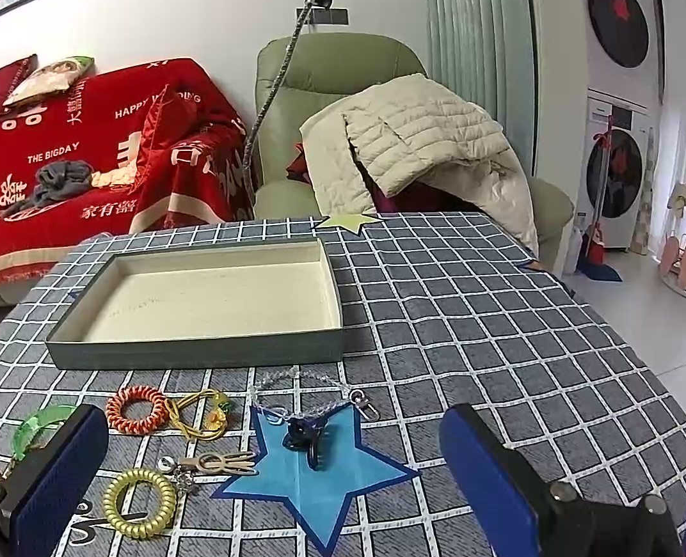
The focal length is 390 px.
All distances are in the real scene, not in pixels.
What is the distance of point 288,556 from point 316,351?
0.602ft

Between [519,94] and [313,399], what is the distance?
1412mm

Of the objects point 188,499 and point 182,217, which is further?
point 182,217

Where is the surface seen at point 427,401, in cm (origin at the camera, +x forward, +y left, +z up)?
(30.6, -7.2, -9.9)

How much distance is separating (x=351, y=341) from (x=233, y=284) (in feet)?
0.590

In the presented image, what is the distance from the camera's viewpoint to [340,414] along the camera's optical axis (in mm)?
295

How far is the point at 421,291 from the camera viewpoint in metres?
0.462

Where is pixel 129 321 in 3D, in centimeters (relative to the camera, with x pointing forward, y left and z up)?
(39.0, 23.6, -4.8)

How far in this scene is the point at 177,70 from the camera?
1515 mm

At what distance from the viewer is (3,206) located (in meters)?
1.381

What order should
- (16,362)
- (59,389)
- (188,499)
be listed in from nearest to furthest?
(188,499)
(59,389)
(16,362)

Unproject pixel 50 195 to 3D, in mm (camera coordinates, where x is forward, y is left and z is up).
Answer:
(1201, 1115, 346)

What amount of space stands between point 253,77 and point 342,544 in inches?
78.04

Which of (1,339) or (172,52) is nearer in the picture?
(1,339)

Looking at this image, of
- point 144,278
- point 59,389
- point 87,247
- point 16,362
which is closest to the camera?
point 59,389

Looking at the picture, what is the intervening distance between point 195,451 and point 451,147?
0.805 meters

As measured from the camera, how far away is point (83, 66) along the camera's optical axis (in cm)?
147.8

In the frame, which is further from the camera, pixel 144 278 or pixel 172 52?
pixel 172 52

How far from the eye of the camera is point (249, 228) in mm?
637

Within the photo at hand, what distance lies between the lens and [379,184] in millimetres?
860

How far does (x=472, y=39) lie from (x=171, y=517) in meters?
1.762

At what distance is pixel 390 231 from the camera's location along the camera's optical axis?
627 mm

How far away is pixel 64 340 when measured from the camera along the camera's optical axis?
333 millimetres
